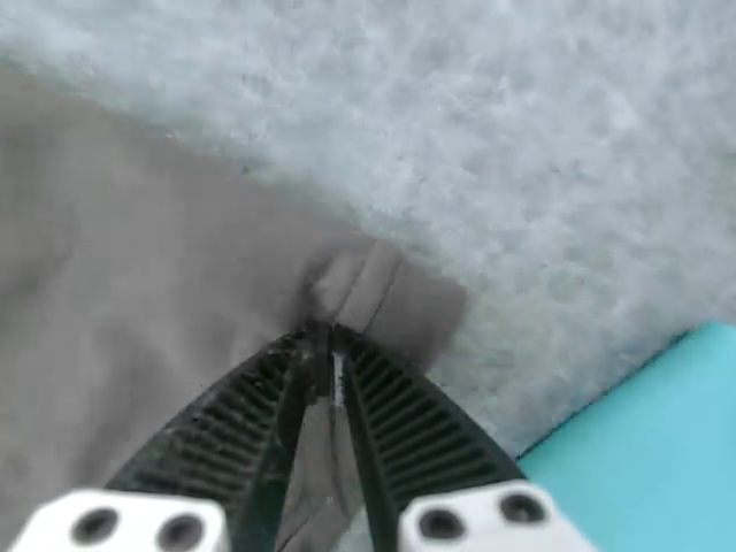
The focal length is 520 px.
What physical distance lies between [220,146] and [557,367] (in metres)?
0.104

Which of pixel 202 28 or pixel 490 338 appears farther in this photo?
pixel 490 338

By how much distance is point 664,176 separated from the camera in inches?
4.97

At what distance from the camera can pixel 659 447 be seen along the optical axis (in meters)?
0.130

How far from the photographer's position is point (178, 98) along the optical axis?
114mm

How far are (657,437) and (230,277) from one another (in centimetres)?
11.3

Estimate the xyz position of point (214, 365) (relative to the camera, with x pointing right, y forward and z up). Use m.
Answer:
(-0.037, 0.132, -0.024)

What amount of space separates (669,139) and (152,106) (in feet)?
0.389

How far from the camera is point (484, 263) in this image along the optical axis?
13.1cm

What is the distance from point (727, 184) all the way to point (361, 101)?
0.300ft

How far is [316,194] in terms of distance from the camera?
0.123 m

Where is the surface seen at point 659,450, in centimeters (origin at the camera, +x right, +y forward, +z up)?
(7.3, 12.9, -4.4)

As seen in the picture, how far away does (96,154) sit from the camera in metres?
0.115

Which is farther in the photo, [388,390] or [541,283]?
[541,283]

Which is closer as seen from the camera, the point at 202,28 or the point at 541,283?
the point at 202,28

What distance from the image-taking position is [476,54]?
0.114 meters

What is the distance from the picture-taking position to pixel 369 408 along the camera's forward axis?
0.103 metres

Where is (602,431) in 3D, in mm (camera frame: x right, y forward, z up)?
(63, 139, -43)

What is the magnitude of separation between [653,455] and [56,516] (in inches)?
5.06

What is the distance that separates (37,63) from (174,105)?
0.095 ft

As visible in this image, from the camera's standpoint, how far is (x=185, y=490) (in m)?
0.080
